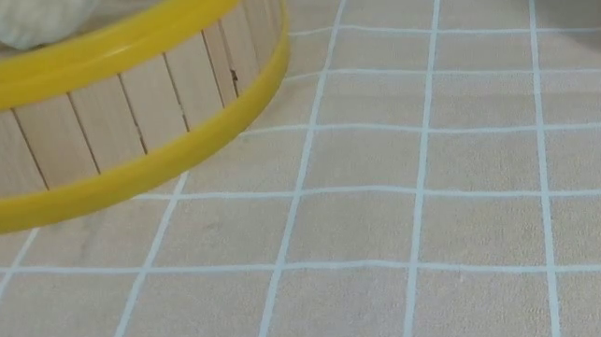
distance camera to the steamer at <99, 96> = 32 cm
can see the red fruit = no
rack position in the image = can't see any rack
